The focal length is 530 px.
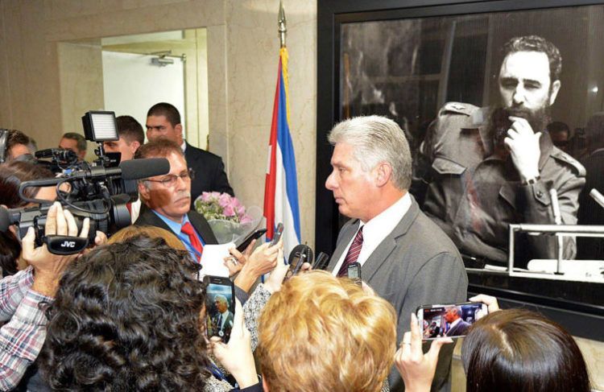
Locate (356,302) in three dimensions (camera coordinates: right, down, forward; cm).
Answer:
(11, 21, 106)

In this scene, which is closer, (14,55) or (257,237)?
(257,237)

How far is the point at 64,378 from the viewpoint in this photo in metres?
1.01

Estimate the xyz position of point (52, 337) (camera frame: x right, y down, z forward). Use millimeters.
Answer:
(-475, 270, 1017)

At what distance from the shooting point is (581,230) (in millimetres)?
2535

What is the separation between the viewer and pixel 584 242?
254 cm

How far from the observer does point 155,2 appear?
412 centimetres

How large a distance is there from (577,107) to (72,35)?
4.14 metres

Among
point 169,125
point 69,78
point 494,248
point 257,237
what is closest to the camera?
point 257,237

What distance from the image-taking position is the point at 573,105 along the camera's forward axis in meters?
2.49

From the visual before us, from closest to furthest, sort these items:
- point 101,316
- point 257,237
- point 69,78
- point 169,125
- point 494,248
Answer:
1. point 101,316
2. point 257,237
3. point 494,248
4. point 169,125
5. point 69,78

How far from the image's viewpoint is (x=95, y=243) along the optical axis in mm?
1570

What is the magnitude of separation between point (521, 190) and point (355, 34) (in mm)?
1278

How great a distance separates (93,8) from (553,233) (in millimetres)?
3986

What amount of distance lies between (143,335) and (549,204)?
2.22 metres

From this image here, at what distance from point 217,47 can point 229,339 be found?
9.87 feet

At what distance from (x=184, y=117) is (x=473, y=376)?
6712mm

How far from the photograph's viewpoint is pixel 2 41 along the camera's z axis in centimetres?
544

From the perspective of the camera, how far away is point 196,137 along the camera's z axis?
289 inches

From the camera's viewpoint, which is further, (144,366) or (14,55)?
(14,55)

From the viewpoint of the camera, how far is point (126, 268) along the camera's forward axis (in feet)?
3.45

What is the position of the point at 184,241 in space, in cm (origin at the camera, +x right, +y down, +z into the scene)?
(-55, 22, 251)

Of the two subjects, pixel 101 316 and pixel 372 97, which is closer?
pixel 101 316
